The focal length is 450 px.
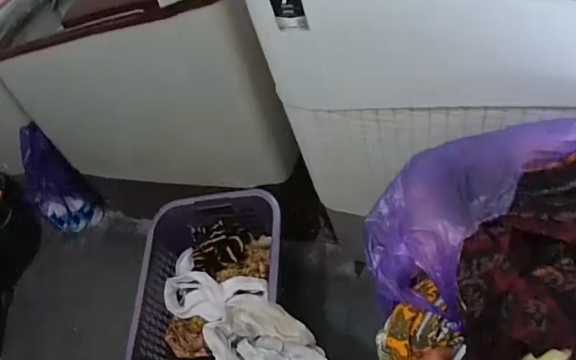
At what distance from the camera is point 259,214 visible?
1.226 meters

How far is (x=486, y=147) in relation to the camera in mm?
544

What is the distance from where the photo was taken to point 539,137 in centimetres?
50.2

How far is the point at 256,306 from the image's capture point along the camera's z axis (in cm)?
96.2

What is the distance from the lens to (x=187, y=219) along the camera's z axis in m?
1.371

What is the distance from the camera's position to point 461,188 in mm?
528

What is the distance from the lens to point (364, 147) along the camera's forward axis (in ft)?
2.813

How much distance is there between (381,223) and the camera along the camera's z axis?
23.41 inches

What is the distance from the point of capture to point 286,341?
93.2 cm
